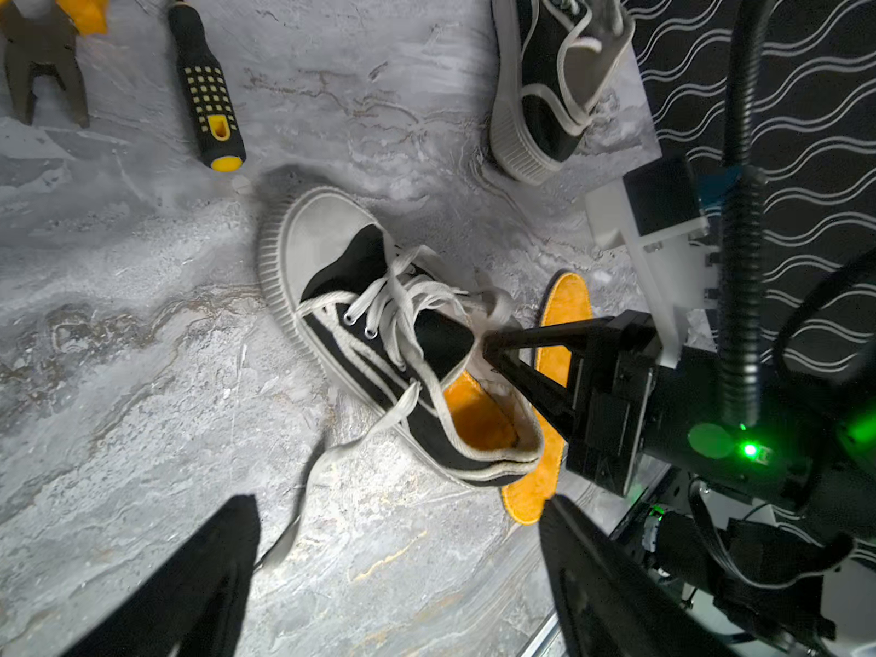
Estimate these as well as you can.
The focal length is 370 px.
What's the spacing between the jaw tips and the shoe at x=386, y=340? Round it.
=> 14 cm.
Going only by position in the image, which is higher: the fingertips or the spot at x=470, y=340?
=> The spot at x=470, y=340.
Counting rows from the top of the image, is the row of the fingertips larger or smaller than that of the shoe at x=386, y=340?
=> Larger.
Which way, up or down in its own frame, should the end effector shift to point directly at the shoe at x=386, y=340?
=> Down.
